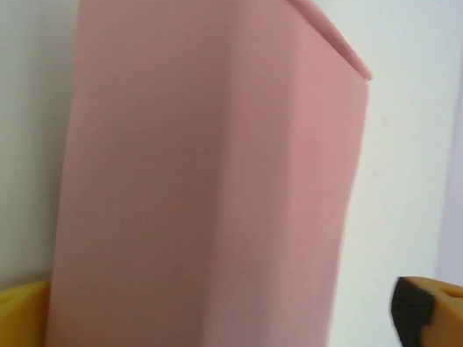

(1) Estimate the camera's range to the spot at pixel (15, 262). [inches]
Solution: 3.5
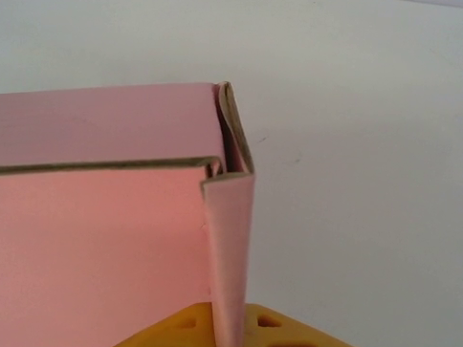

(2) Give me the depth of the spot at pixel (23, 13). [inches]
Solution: 20.3
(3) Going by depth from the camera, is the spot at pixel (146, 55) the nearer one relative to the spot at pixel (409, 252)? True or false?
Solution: false
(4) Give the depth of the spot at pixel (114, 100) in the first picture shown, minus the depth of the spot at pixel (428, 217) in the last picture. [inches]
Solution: -9.1
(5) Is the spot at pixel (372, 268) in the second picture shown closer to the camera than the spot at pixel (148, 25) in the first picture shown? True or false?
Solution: false
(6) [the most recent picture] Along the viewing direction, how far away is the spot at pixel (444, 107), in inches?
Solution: 13.8
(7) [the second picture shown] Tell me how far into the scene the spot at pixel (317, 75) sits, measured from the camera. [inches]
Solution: 15.3
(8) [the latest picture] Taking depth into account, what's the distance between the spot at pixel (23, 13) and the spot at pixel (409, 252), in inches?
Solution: 22.1
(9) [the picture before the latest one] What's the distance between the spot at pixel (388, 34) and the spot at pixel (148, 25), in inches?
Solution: 8.7
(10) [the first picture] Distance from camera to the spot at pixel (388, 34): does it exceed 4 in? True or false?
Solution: true
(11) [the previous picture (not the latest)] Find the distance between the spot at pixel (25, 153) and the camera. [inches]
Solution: 3.4
